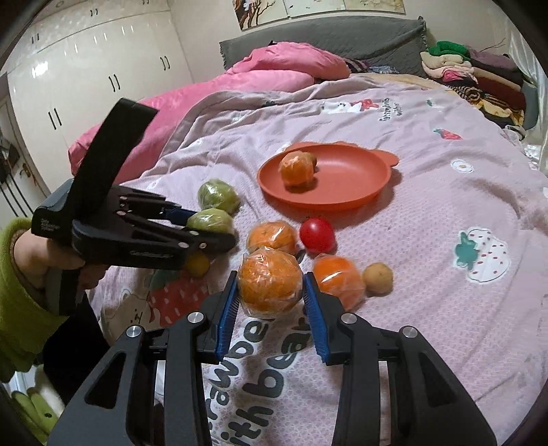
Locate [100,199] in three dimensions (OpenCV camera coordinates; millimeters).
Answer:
(-111, -17, 102)

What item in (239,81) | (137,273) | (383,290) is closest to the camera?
(383,290)

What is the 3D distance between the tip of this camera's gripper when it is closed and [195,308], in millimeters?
82

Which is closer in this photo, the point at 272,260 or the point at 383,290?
the point at 272,260

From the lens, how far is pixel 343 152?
256 mm

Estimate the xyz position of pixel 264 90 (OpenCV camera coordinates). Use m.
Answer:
(-0.021, -0.416, 0.551)

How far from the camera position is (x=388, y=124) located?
12.53 inches

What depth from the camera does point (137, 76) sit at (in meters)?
1.592

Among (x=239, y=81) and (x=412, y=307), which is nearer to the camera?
(x=412, y=307)

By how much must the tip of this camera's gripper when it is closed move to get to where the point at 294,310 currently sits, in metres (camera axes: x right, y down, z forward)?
(0.016, 0.025, 0.015)

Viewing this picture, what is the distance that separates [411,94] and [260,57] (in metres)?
0.673

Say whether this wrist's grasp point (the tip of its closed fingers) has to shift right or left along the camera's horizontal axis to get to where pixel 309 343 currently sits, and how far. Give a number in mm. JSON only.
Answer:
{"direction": "right", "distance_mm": 24}

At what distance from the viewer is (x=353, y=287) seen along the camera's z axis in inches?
4.79

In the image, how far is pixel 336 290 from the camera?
0.120 meters

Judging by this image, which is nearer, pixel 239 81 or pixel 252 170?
pixel 252 170

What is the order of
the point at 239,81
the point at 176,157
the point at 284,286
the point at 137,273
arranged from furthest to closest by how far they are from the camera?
the point at 239,81 > the point at 176,157 > the point at 137,273 > the point at 284,286

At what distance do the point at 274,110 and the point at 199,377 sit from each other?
0.526 m

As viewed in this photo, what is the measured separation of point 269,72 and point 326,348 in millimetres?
806

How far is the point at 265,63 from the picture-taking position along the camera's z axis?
28.88 inches

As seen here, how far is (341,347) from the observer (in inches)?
2.43

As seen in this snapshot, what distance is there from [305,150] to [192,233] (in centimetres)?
20.1

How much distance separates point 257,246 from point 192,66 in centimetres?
310.2

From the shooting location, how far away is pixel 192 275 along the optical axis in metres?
0.185

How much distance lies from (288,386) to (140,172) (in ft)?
1.647

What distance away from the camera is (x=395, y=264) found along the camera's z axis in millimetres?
140

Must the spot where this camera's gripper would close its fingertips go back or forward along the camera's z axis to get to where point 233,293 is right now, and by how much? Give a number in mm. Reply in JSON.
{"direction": "back", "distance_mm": 31}

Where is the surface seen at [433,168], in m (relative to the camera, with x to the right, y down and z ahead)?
(0.202, -0.072, 0.198)
